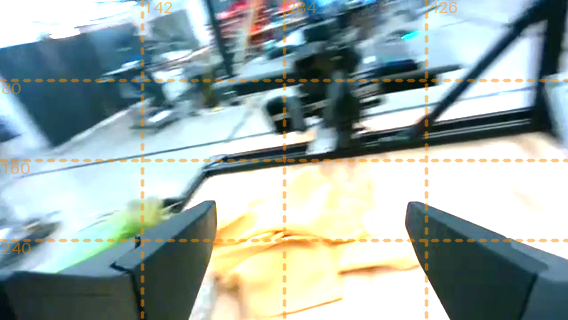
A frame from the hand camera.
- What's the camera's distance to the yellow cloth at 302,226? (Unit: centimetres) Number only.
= 42.6
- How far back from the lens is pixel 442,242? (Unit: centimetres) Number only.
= 8.5
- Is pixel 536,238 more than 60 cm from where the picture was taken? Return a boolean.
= false
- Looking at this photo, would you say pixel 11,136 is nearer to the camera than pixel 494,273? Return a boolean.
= false
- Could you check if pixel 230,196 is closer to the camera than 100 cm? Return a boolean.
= true
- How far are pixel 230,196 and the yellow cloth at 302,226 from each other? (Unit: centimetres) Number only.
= 24.9
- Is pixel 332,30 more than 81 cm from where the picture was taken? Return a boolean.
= false
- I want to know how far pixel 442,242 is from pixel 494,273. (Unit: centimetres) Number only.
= 1.8
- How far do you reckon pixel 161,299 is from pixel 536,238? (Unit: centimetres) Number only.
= 44.6
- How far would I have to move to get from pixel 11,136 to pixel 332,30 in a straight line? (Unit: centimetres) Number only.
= 535.6
